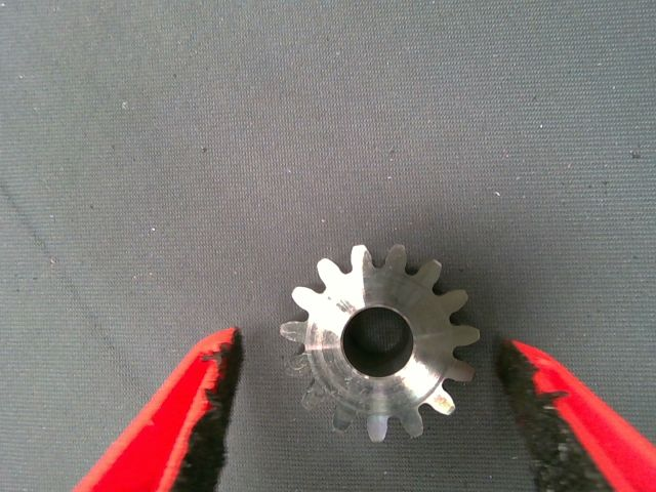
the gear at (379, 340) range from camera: 0.100 meters
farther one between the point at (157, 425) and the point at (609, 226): The point at (609, 226)
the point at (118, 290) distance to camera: 0.114 meters
